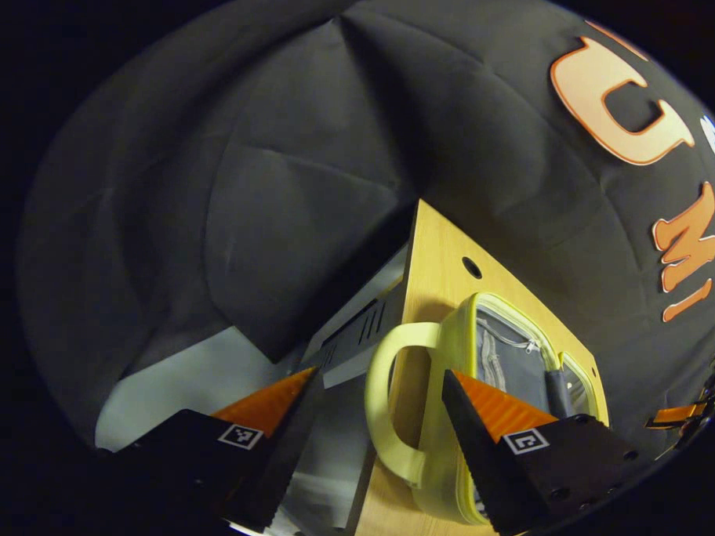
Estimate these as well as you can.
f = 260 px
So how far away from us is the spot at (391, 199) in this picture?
~57.3 cm
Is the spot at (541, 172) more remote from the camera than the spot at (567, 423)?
Yes
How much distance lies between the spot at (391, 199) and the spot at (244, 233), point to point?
~34.7 cm
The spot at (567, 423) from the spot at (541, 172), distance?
~49.8 cm
